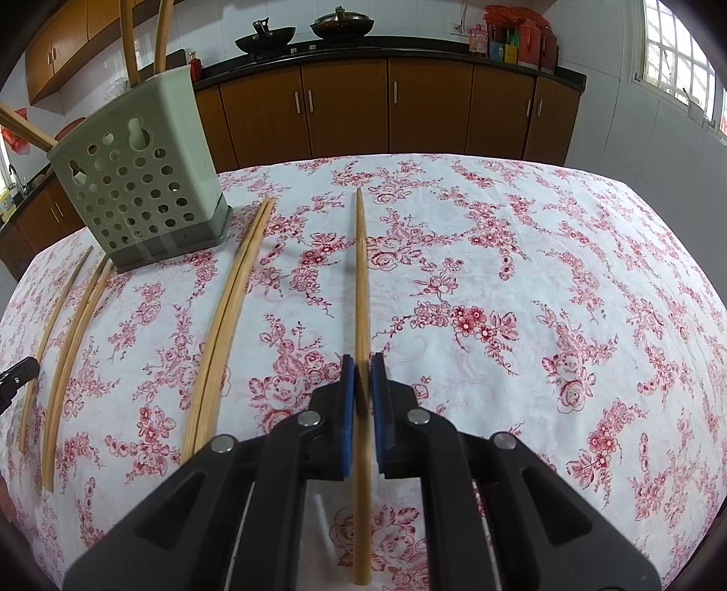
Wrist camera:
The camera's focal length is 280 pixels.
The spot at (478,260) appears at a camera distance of 178mm.
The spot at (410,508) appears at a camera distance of 88mm.
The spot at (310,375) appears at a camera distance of 130mm.
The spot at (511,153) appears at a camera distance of 1255mm.
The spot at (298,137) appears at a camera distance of 1137mm.
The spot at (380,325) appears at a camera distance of 147mm.
